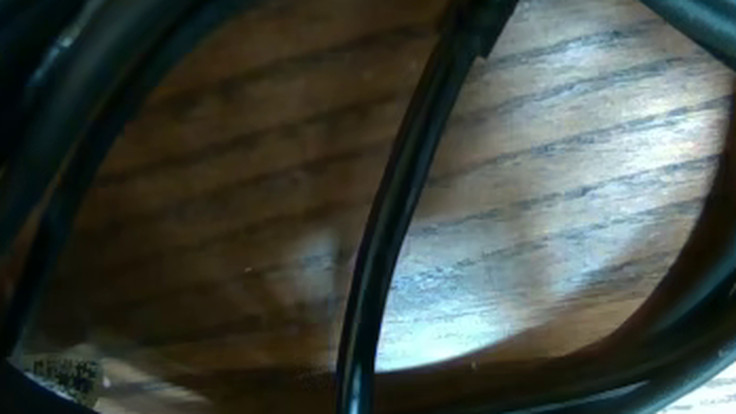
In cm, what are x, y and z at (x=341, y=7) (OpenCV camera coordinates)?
(-0.3, -2.5, 8.7)

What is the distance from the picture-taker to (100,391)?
0.353ft

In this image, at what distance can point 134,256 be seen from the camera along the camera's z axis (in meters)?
0.100

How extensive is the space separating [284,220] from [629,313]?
0.175 feet

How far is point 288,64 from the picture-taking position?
0.294ft

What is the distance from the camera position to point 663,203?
9.4 cm

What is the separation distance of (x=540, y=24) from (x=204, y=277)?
5.8 centimetres

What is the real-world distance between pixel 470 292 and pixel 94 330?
0.055m

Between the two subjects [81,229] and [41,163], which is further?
[81,229]

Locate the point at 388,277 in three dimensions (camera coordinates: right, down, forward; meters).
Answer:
(0.003, 0.010, 0.093)

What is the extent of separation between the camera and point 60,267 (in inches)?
3.99

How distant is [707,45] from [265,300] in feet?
0.222

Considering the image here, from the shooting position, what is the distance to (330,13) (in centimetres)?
8.7

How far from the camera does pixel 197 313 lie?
10.3 cm

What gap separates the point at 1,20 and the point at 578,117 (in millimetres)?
65

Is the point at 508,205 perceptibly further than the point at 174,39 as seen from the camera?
Yes

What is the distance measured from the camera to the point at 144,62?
0.073 m

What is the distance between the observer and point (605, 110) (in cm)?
9.0

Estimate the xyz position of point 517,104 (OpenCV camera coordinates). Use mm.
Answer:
(20, -14, 90)
